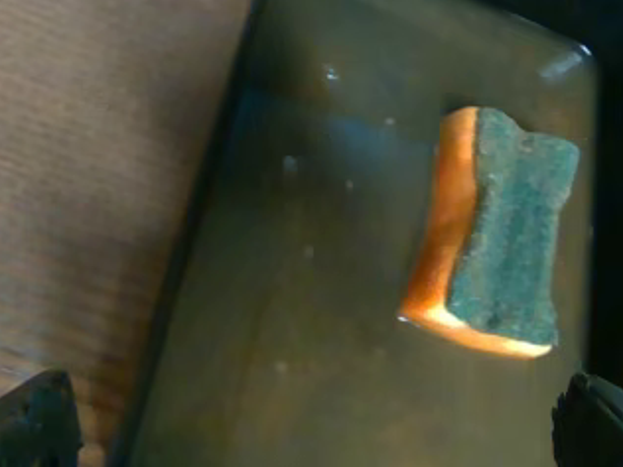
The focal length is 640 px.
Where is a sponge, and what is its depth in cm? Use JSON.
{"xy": [478, 296], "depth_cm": 23.2}
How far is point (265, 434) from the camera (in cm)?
22.0
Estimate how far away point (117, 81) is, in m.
0.242
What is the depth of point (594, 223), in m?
0.290
